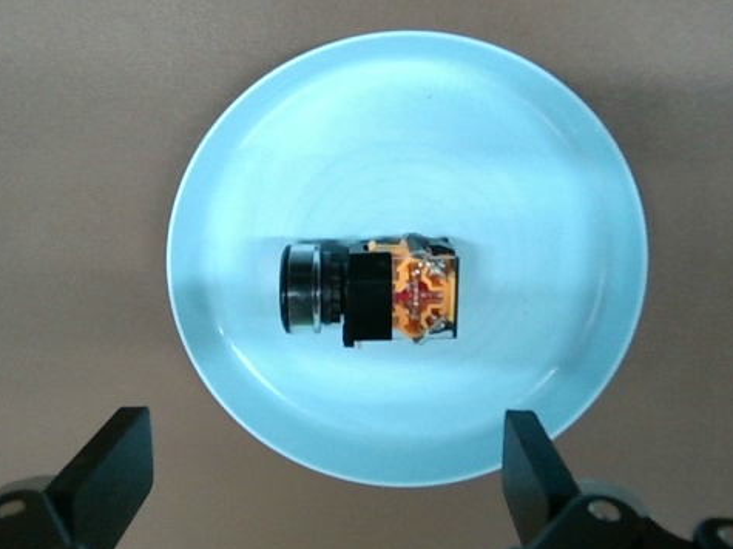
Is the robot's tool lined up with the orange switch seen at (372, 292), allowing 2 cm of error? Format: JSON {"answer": false}
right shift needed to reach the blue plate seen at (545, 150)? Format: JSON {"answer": true}
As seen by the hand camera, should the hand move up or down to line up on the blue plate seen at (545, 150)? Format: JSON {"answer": "up"}
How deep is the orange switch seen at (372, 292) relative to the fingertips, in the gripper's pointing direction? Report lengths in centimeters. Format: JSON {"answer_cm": 6.0}
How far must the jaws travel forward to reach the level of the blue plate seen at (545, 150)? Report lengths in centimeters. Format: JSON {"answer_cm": 7.4}
